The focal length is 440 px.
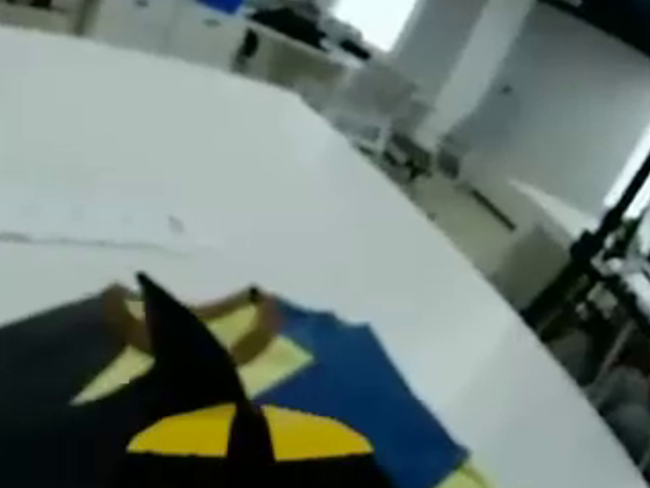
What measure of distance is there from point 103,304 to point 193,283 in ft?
0.272

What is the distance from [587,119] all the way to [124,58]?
4681mm

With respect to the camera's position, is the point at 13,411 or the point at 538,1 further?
the point at 538,1

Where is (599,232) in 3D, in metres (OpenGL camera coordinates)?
(0.535, 0.014, -0.720)

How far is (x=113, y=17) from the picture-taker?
167.7 centimetres

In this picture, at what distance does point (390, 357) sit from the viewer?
1.179 ft

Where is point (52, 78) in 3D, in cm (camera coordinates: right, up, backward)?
(-36.5, 22.8, -48.0)

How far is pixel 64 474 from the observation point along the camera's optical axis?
0.513 feet

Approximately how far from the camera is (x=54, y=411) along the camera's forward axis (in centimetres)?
17.9

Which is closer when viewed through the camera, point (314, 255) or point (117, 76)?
point (314, 255)

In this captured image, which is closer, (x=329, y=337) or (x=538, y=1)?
(x=329, y=337)

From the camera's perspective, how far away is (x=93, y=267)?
27.8 cm

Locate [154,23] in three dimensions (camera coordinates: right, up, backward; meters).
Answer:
(-0.796, 1.084, -1.818)

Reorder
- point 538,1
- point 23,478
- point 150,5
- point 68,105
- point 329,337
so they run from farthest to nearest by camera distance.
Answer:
point 538,1 → point 150,5 → point 68,105 → point 329,337 → point 23,478

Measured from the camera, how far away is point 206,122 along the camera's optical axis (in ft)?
1.995

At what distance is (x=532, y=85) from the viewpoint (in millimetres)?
4346

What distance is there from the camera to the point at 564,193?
13.562 ft

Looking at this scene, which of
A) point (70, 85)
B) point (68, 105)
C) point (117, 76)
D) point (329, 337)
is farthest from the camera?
point (117, 76)

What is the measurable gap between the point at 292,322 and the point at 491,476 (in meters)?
0.217

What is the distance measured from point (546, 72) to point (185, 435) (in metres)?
5.263

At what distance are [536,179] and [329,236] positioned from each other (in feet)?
14.813

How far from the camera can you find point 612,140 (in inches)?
148.88

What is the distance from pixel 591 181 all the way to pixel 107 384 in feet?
15.791
